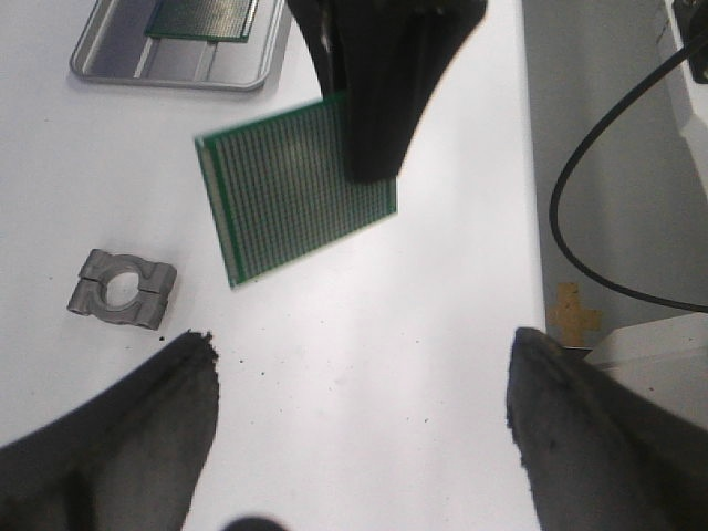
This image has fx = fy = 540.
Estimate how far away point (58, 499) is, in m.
0.06
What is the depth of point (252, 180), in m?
0.16
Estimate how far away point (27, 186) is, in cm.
36.1
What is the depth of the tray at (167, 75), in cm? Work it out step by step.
Real span ≈ 15.2 cm
Edges: (77, 45), (284, 45)
Apparent span = 284 − 77 = 207 px
Depth = focal length × real span / apparent span = 540 × 15.2 / 207 = 39.7 cm
